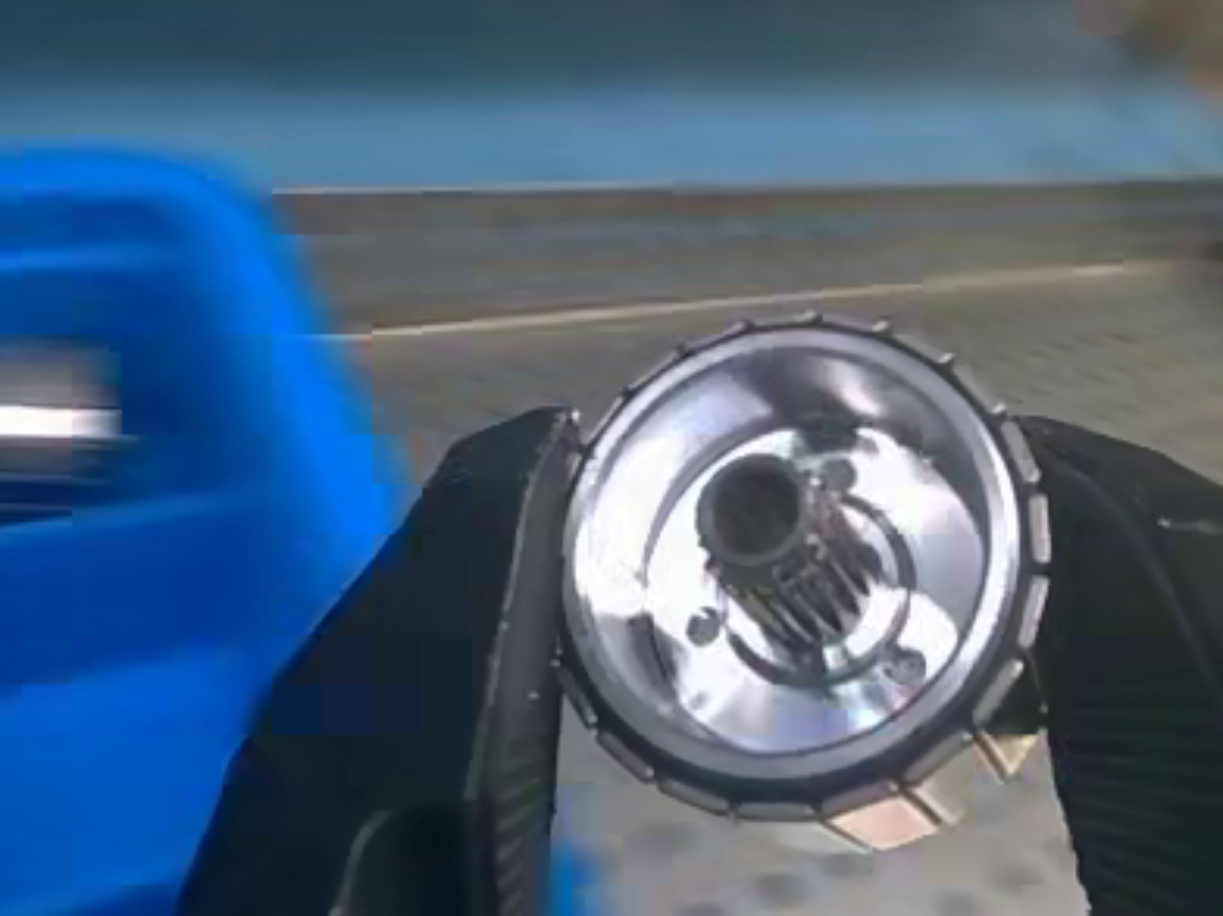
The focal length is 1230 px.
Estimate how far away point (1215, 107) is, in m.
0.628
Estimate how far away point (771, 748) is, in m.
0.086
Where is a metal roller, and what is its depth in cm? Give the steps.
Location: (796, 576)
Edges: (740, 814), (863, 326)
Apparent size = sqrt((863 - 740)**2 + (814 - 326)**2) = 503 px
True size ~ 3.8 cm
Distance from the camera = focal length * true size / apparent size = 1230 * 3.8 / 503 = 9.3 cm
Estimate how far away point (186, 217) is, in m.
0.217
